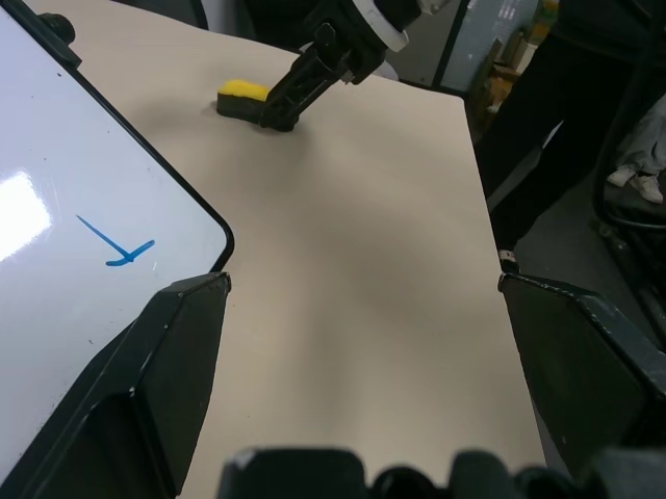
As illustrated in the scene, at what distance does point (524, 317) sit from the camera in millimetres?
92

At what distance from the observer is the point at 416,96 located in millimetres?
476

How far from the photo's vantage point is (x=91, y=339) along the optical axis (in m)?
0.133

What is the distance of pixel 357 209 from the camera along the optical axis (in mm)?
284

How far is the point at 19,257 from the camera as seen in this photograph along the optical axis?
12.7 cm

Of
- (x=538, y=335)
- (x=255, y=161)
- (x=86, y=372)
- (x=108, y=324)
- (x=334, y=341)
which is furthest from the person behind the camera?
(x=255, y=161)

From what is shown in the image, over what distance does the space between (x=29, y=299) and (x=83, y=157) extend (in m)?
0.063

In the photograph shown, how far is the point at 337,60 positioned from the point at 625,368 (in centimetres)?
26.4

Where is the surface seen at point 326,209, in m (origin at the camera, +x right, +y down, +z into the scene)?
(-0.005, -0.029, 0.276)

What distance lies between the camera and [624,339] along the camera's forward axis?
0.065 meters

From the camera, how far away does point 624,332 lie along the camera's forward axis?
0.067 meters

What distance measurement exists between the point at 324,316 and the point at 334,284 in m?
0.024

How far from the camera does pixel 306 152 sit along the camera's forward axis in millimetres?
327

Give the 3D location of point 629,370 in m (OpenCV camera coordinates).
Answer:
(0.045, 0.018, 0.061)

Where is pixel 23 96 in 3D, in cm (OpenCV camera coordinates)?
(-11.5, -5.8, 15.0)

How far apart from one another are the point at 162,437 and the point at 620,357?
73 millimetres

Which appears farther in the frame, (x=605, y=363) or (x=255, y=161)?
(x=255, y=161)

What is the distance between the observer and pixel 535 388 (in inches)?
3.35

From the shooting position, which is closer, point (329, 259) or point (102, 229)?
point (102, 229)

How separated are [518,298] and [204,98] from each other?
34.1 centimetres

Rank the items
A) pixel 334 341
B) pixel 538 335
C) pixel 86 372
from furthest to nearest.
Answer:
pixel 334 341 → pixel 538 335 → pixel 86 372
